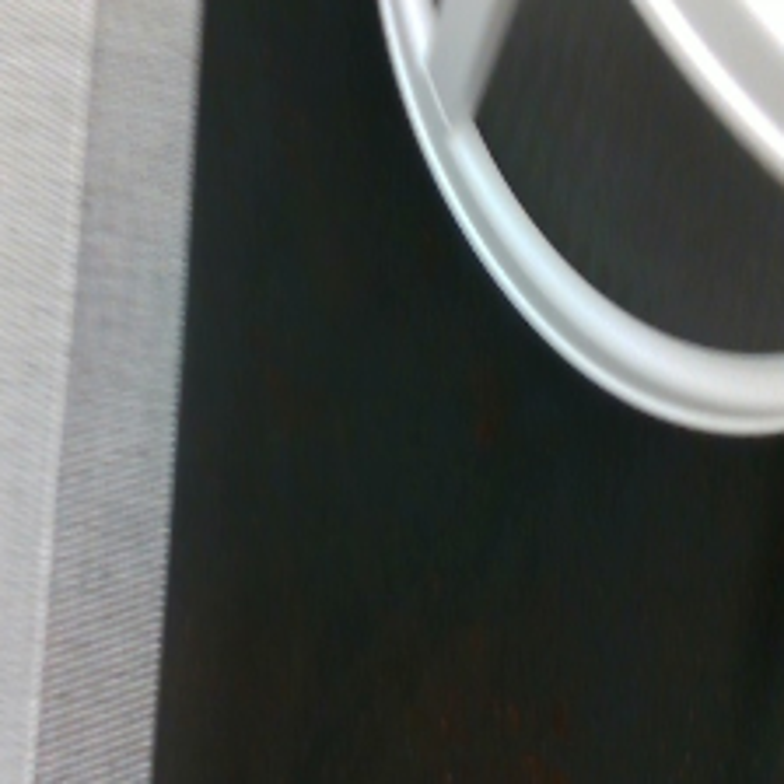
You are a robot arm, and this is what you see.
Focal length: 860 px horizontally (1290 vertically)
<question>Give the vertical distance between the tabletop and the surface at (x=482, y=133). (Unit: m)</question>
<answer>~0.017 m.</answer>
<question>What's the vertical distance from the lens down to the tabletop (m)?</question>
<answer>~0.341 m.</answer>
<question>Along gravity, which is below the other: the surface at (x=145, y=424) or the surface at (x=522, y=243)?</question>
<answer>The surface at (x=145, y=424).</answer>
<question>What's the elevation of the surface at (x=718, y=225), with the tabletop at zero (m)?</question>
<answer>~0.020 m.</answer>
